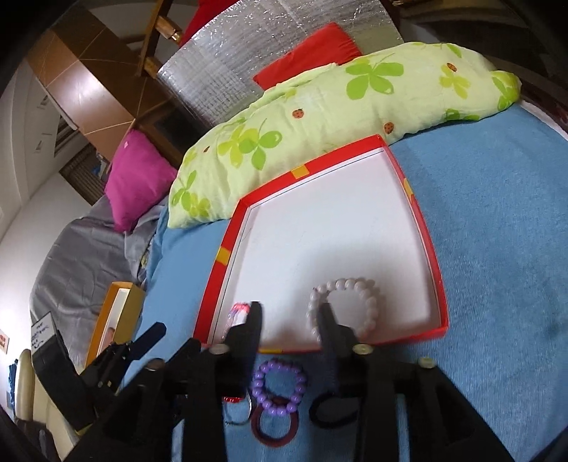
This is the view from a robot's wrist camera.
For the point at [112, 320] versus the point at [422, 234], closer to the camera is the point at [422, 234].
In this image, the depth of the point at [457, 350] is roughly 10.9 cm.
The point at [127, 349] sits 16.5 cm from the camera.
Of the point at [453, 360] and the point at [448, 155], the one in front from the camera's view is the point at [453, 360].
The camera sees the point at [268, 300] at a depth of 24.1 cm.
